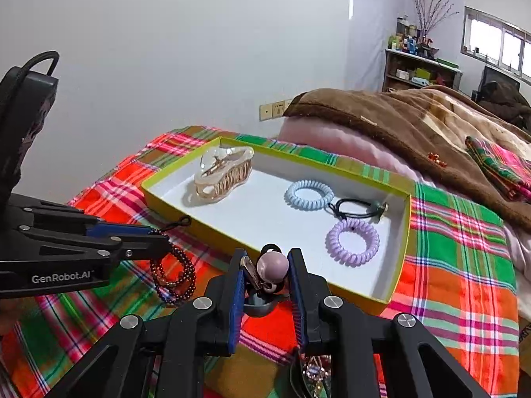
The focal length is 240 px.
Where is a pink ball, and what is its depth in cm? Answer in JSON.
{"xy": [271, 268], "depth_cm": 10.5}
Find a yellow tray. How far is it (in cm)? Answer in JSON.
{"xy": [256, 216], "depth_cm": 26.1}
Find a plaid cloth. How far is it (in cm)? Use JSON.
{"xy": [457, 282], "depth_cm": 17.5}
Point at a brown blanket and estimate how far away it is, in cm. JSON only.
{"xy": [416, 124], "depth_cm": 52.1}
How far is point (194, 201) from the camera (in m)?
0.282
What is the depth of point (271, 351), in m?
0.148
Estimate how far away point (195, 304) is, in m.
0.077
